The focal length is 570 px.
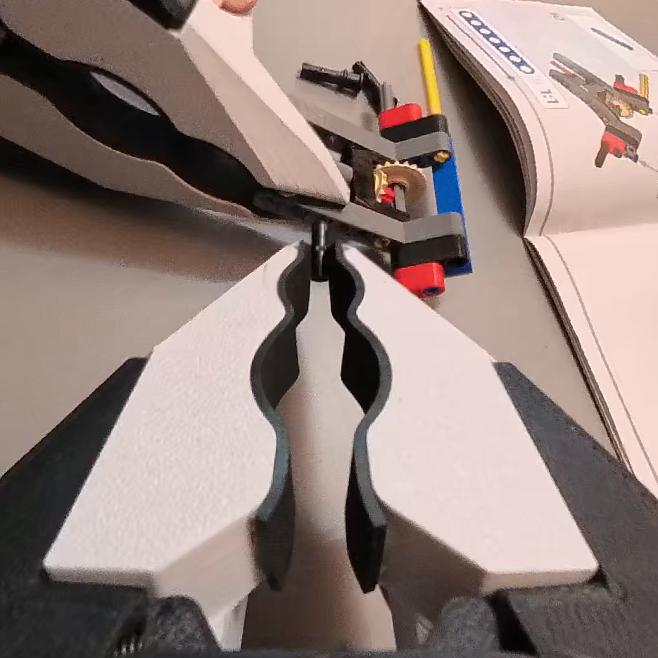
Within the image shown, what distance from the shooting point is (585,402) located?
0.195m

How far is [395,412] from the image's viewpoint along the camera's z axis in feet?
0.279

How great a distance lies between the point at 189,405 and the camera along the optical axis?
0.281ft

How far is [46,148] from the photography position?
0.150 meters

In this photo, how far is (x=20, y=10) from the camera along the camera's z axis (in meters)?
0.115

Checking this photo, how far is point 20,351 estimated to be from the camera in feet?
0.489

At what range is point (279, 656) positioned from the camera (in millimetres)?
54

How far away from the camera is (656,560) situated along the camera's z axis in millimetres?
67

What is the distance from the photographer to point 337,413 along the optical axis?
16.8 cm
